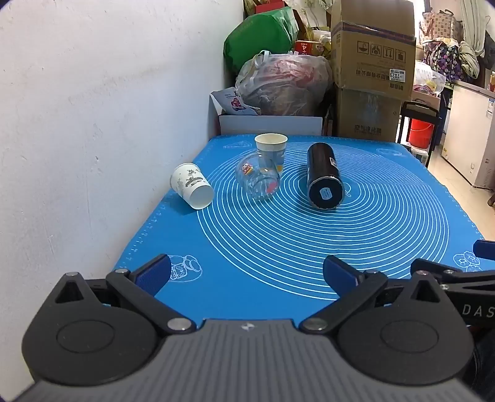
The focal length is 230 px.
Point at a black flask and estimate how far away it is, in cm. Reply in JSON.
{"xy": [324, 176], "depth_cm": 36.8}
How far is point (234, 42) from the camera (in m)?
0.77
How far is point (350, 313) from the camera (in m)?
0.06
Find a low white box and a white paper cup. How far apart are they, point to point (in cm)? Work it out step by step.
Low white box: at (269, 123), depth ~ 74.7 cm
White paper cup: at (191, 184), depth ~ 39.7 cm
Gap across the image ~ 29.1 cm
Depth gap = 74.7 - 39.7 = 35.0 cm
Total distance = sqrt(gap across the image**2 + depth gap**2) = sqrt(29.1**2 + 35.0**2) = 45.5 cm
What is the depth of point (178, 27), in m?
0.45
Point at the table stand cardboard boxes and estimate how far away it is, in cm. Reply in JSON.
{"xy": [371, 62], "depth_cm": 53.7}
